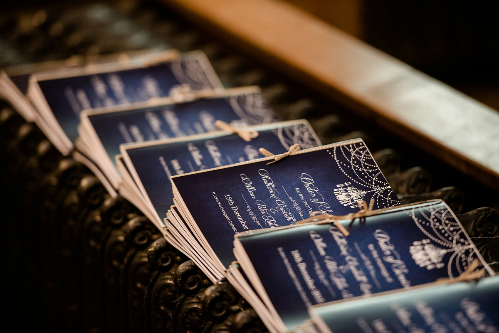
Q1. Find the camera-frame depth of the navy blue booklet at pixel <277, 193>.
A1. 0.875 m

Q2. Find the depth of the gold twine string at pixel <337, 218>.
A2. 0.818 m

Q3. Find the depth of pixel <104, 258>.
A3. 1.074 m

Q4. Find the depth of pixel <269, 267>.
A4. 0.779 m

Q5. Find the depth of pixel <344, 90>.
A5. 1.227 m

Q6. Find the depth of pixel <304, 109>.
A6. 1.206 m

